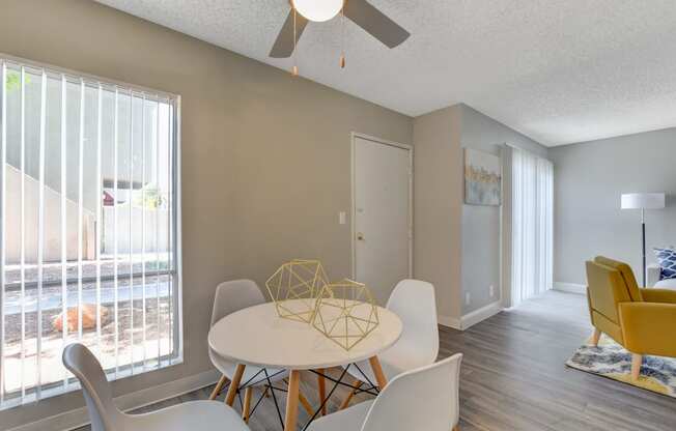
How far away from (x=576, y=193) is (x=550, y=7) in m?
4.39

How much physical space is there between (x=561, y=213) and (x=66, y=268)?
6457 mm

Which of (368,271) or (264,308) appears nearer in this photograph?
(264,308)

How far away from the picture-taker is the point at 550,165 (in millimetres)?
5211

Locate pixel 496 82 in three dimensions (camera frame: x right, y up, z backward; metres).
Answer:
(1.45, 1.22, -2.83)

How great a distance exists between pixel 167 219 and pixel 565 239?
5984mm

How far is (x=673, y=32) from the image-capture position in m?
2.06

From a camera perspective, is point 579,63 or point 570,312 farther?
point 570,312

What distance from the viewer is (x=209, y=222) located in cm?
219

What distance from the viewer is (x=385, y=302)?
3396 mm

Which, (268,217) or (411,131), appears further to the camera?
(411,131)

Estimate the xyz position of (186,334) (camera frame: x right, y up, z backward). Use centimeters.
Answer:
(-103, -81, -209)

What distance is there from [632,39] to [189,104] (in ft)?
10.2

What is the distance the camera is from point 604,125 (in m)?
4.20

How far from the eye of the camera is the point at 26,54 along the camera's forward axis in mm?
1604

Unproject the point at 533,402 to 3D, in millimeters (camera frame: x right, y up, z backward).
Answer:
(1281, -1227, -2021)

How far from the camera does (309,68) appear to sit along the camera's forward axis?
8.45 ft

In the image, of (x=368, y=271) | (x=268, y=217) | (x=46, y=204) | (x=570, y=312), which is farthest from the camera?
(x=570, y=312)

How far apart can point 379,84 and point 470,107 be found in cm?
124

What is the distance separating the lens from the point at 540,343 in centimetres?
299

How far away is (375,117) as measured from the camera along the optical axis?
3369 millimetres

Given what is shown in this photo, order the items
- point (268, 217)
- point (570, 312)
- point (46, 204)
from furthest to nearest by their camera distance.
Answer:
point (570, 312) > point (268, 217) > point (46, 204)

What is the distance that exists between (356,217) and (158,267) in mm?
1811
